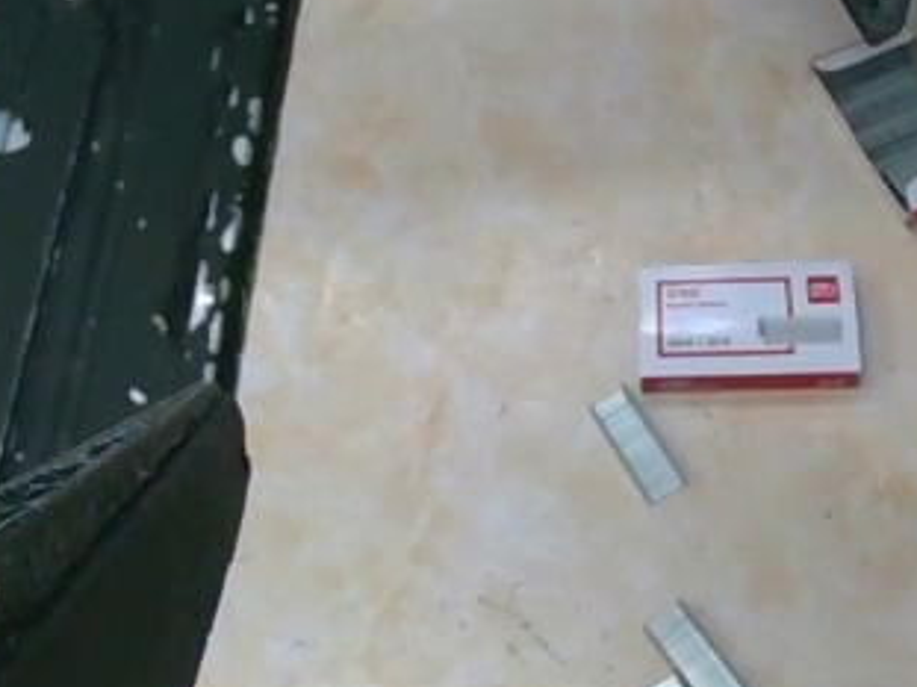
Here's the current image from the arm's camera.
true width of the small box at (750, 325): 40 millimetres
